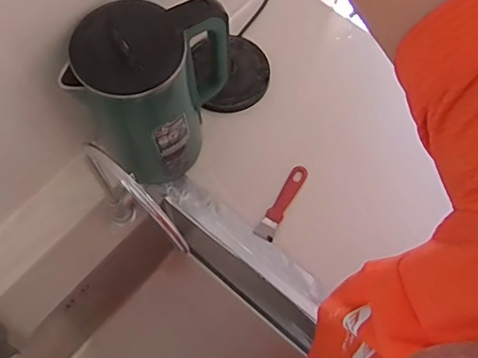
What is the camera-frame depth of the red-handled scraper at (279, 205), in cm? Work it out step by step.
Edges: (305, 168), (261, 237)
Actual size parallel to the image plane ≈ 12.3 cm
Size in the image = √((305 − 261)² + (237 − 168)²) = 82 px
Focal length ≈ 500 px
Distance from the camera = focal length × actual size / size in the image = 500 × 12.3 / 82 = 75.0 cm
